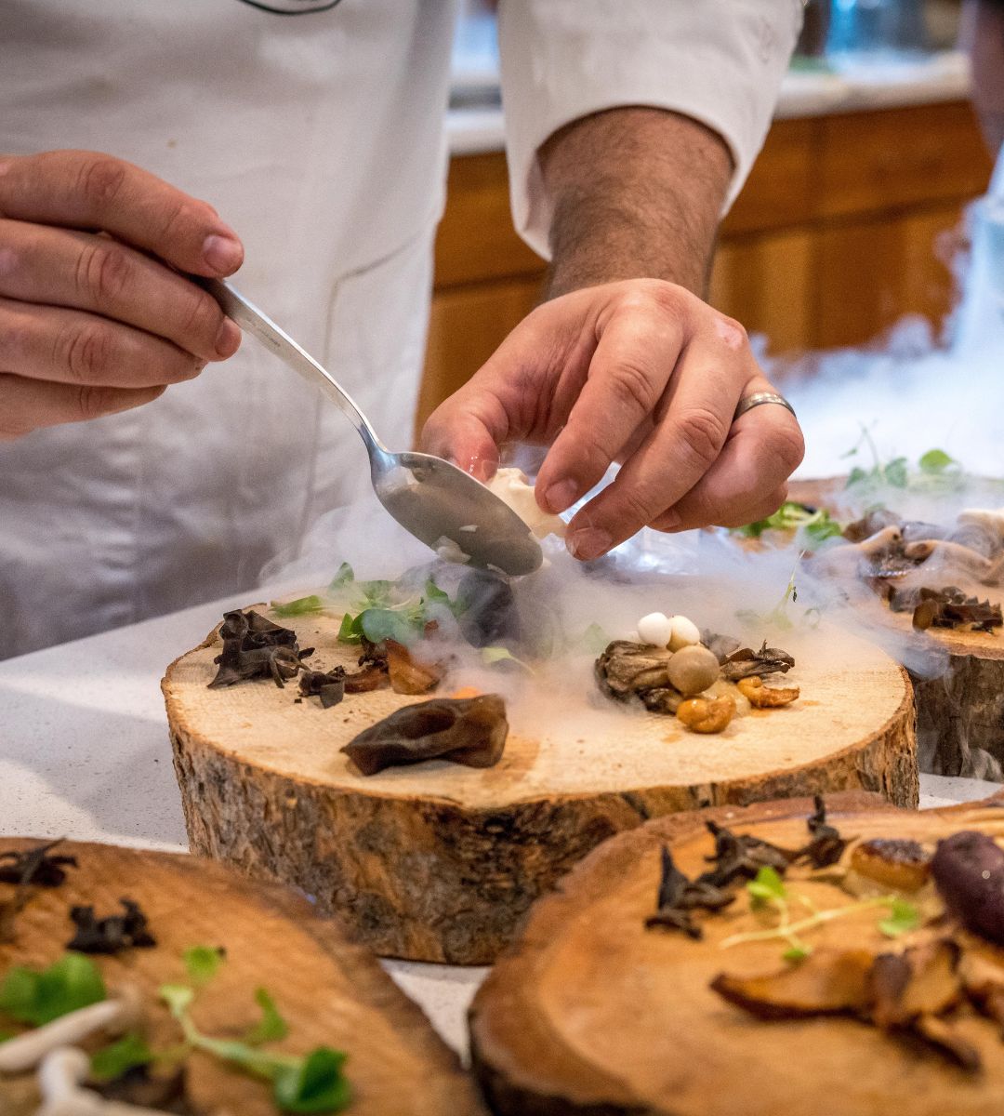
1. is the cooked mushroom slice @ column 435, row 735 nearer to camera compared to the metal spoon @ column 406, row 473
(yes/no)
Yes.
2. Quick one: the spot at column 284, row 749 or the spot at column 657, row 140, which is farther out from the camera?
The spot at column 657, row 140 is more distant.
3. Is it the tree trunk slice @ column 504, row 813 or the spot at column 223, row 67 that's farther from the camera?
The spot at column 223, row 67 sits farther back.
